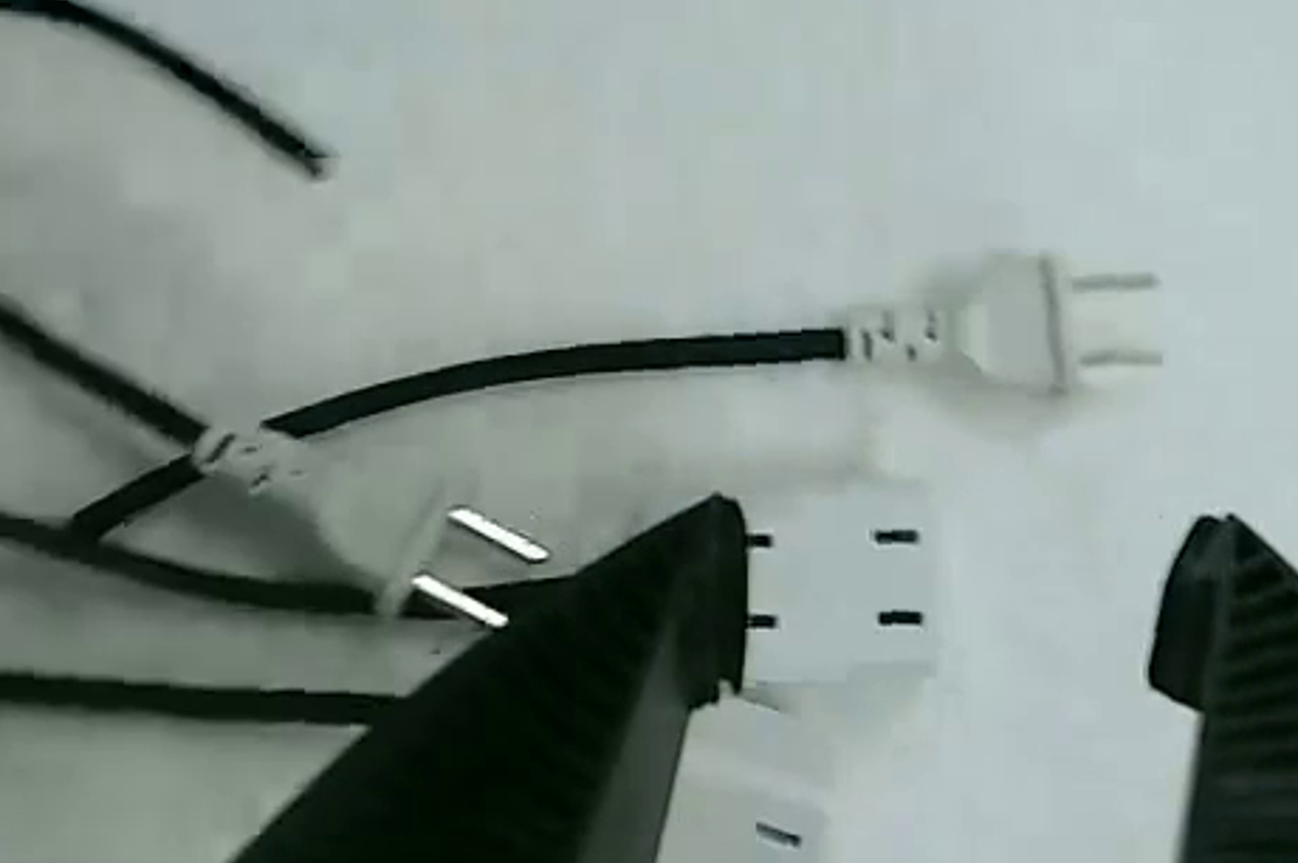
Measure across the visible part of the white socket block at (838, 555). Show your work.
Physical size ≈ 3.0 cm
Edges: (837, 486), (840, 684)
Apparent size = √((840 - 837)² + (684 - 486)²) = 198 px
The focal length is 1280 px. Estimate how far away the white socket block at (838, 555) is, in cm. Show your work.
Distance from the camera = focal length × physical size / apparent size = 1280 × 3.0 / 198 = 19.4 cm
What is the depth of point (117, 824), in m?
0.20
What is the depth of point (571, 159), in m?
0.23
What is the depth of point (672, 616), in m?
0.12
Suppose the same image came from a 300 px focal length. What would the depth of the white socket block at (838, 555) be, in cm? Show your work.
Distance from the camera = focal length × physical size / apparent size = 300 × 3.0 / 198 = 4.5 cm
